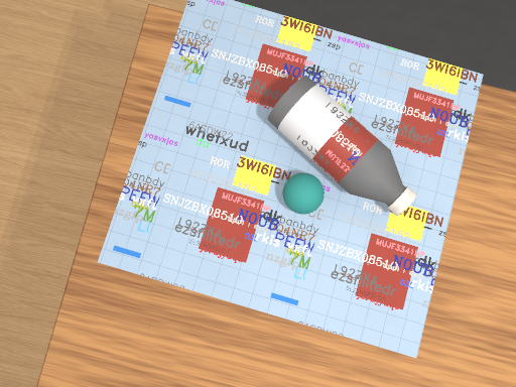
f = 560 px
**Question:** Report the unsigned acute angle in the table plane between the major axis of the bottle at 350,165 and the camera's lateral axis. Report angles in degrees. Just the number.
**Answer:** 43

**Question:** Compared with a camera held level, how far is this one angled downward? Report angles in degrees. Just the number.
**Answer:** 80

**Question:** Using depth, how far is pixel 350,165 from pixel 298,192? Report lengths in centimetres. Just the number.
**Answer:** 5.7

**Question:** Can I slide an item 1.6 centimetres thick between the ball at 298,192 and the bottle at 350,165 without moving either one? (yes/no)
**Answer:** no

